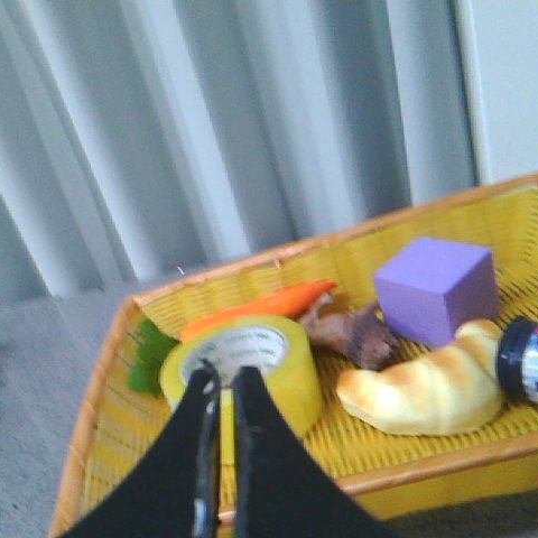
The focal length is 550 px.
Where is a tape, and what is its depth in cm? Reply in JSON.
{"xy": [269, 342], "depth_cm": 42.1}
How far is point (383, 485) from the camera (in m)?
0.247
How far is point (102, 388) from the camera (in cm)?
40.8
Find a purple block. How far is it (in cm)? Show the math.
Position in the image: (435, 286)
Opposite edges: (386, 316), (491, 257)
Apparent size = √((491 - 386)² + (316 - 257)²) = 120 px
Actual size ≈ 8.5 cm
Distance from the camera = focal length · actual size / apparent size = 550 · 8.5 / 120 = 39.0 cm
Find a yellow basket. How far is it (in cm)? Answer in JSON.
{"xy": [396, 475], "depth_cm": 24.6}
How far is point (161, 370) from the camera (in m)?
0.454
